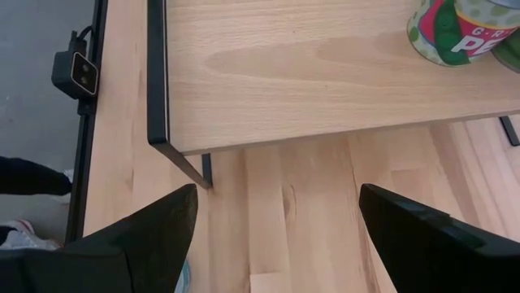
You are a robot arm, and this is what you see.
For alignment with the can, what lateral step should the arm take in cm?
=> right: 12.4
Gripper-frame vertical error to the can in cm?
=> up: 7.0
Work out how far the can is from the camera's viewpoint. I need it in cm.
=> 17.6
